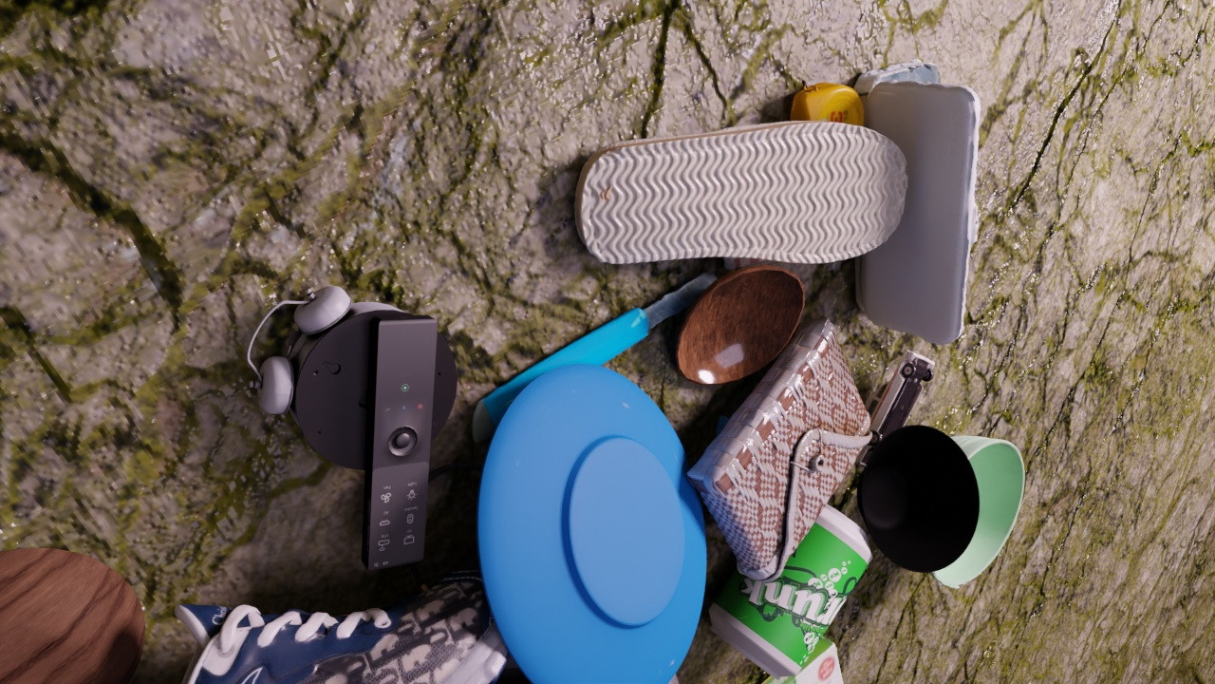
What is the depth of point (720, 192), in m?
0.596
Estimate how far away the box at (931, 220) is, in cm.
70.8
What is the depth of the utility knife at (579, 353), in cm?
60.8
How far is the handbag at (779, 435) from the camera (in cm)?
68.4
